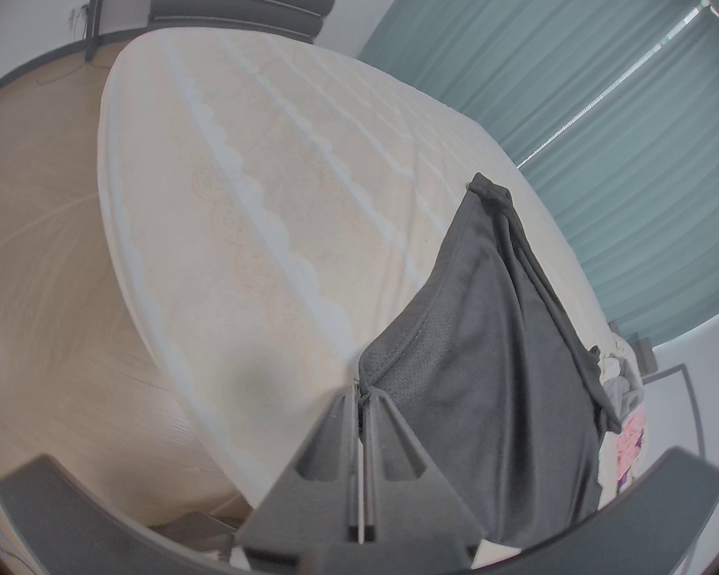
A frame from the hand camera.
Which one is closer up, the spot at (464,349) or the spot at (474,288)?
the spot at (464,349)

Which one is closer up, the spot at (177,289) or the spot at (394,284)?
the spot at (177,289)

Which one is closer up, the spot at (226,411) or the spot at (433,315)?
the spot at (226,411)

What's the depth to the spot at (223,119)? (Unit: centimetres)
12.6 cm

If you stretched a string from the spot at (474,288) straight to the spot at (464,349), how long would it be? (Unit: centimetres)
5.9 cm

